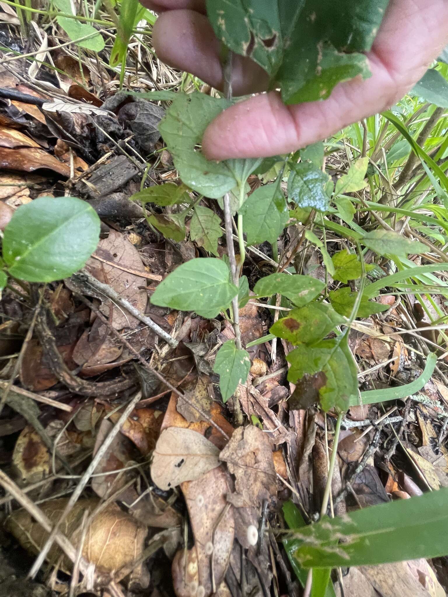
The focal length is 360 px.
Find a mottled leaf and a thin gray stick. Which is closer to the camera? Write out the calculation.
Mottled leaf: at (197, 288), depth ≈ 17.4 cm
Thin gray stick: at (83, 483), depth ≈ 19.8 cm
Comparison: 17.4 < 19.8
Closer: mottled leaf
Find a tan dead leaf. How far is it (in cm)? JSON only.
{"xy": [100, 537], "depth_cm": 19.5}
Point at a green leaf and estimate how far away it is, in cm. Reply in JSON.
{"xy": [187, 141], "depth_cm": 17.7}
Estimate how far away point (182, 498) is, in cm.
21.8
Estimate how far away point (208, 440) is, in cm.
24.0
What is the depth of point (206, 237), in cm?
25.4
